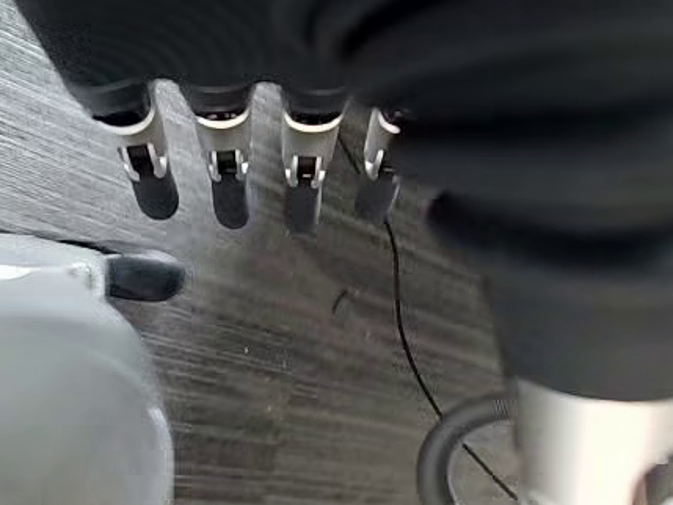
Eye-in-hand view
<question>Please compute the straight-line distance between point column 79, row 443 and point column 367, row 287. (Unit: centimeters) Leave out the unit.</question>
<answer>67.3</answer>
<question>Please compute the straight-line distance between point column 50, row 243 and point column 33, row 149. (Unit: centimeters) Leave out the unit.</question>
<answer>10.8</answer>
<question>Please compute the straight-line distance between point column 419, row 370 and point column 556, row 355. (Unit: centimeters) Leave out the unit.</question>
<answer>84.9</answer>
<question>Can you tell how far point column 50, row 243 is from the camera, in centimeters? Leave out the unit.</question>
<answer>56.6</answer>
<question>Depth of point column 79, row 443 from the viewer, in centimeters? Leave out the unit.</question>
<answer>16.0</answer>
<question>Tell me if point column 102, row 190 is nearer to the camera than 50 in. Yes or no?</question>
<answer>yes</answer>
